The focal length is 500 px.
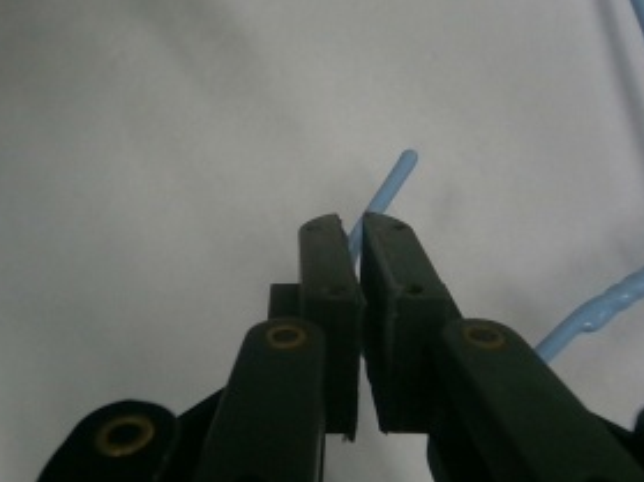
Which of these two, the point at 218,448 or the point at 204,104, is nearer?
the point at 218,448

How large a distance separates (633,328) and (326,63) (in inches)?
4.66

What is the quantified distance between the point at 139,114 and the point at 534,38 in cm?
13.1

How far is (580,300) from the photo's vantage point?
5.39 inches

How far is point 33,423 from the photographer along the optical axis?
0.133m

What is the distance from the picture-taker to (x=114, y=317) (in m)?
0.141

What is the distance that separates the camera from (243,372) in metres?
0.062

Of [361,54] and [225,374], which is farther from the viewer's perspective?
[361,54]

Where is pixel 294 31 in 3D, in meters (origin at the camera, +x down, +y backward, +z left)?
(-0.072, -0.169, 0.010)

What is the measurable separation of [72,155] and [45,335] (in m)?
0.057

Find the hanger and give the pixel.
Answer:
(388, 192)

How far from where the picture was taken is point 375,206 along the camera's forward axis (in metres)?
0.147

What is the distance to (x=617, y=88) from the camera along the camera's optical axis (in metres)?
0.157

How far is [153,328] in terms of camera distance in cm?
13.9

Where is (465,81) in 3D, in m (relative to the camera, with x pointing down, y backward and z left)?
(-0.051, -0.160, -0.045)

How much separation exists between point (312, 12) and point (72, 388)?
0.141m

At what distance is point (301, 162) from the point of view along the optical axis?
0.503 ft

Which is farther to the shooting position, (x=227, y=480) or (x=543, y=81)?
(x=543, y=81)
